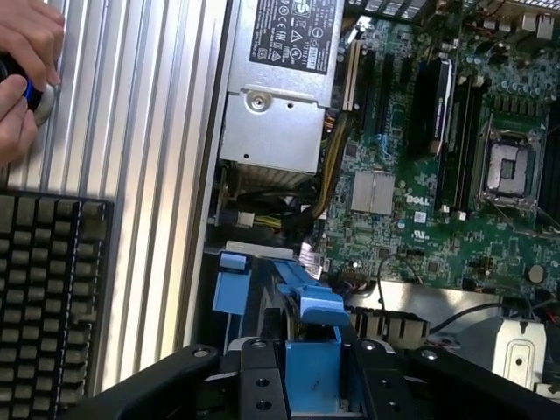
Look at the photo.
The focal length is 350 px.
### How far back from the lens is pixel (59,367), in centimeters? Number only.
33.8

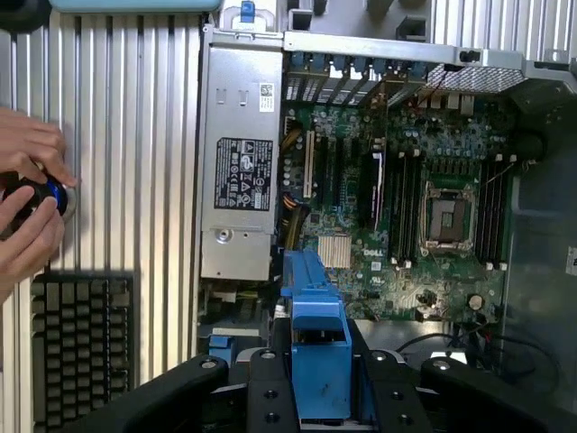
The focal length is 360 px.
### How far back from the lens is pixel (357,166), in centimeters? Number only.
48.0

